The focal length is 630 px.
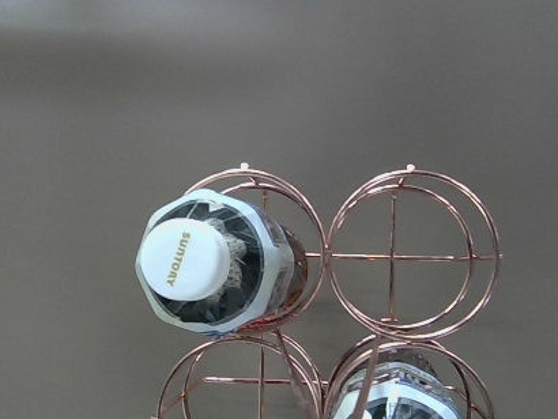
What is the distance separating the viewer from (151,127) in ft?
1.637

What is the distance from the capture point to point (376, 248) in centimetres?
48.8

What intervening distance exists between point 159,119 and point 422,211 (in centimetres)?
21.6

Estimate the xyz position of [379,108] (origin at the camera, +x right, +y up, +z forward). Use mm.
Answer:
(77, 78, 494)

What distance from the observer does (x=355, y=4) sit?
500 millimetres

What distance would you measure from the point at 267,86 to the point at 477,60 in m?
0.162

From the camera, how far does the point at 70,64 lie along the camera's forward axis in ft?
1.654

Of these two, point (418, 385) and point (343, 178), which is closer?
point (418, 385)

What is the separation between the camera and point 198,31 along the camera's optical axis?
502 millimetres

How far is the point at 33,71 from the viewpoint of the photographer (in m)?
0.505

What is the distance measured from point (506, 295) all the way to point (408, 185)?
0.113m

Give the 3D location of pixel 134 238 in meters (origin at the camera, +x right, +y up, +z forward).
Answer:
(-0.113, -0.023, 0.494)

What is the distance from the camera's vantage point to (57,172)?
49.9cm

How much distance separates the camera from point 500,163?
489 mm

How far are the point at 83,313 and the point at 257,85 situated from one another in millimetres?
224

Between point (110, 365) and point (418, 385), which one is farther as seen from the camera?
point (110, 365)

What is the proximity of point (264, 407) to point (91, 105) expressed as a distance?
0.272m

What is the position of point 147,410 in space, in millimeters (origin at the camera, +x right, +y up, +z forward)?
(-103, -157, 485)

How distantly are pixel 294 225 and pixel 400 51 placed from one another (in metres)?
0.157

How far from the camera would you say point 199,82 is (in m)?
0.500
